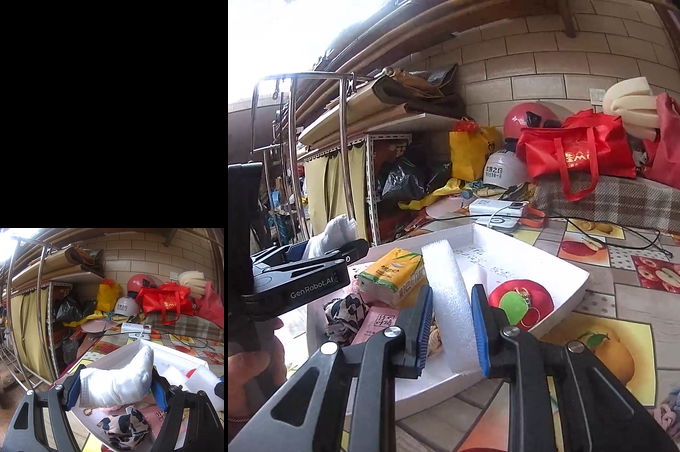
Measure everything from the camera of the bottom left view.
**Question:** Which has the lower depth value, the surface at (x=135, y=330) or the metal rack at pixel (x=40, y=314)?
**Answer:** surface at (x=135, y=330)

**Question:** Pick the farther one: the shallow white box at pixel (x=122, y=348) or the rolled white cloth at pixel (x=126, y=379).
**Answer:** shallow white box

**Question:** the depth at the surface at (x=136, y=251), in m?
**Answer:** 0.777

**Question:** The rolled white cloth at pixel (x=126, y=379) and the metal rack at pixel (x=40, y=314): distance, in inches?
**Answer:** 27.9

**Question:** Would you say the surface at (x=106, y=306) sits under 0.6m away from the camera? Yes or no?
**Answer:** No.

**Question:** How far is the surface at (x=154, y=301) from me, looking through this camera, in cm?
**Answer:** 61.1

